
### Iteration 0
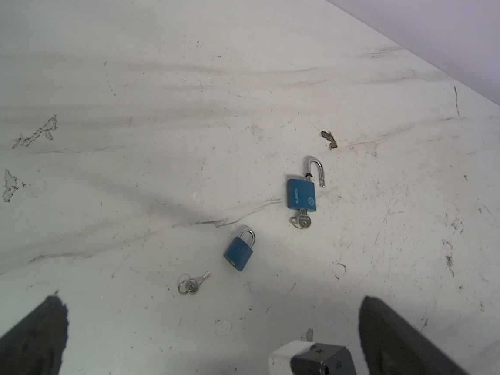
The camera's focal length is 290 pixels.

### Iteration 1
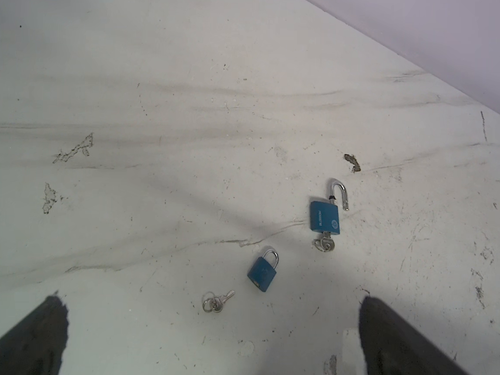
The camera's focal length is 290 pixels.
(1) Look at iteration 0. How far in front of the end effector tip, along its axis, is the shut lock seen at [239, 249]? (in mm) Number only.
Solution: 178
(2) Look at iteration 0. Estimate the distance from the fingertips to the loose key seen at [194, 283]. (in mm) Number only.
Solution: 222
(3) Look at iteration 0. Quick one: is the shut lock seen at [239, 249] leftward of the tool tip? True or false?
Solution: False.
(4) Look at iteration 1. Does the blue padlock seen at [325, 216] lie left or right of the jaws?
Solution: right
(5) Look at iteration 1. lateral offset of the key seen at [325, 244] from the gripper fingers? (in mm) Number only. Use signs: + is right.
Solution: +139
